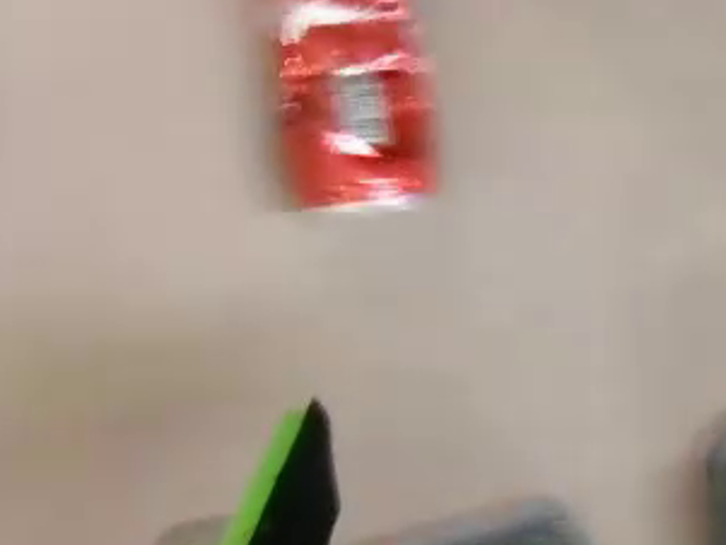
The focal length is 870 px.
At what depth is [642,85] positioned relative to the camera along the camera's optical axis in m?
0.34

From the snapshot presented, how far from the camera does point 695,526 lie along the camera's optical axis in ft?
1.22

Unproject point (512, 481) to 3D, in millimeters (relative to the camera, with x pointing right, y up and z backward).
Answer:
(58, -84, -339)

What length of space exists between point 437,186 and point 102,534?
0.17m

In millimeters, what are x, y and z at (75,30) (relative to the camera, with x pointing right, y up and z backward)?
(-97, 78, -274)

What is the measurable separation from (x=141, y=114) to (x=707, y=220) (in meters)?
0.24

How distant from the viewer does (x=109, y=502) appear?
0.919 ft

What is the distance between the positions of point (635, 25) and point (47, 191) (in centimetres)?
23.5

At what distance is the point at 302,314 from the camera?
308 mm

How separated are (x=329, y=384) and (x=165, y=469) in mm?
66

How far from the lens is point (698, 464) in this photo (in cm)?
36.9

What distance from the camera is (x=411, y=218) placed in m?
0.32

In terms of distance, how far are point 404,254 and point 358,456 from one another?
76 mm

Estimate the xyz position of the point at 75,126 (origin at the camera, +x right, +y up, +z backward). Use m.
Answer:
(-0.095, 0.046, -0.275)

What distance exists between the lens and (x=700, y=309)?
361 mm

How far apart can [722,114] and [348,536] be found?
0.773 ft

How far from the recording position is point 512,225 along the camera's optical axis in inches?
12.99

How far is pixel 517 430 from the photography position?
0.34 metres
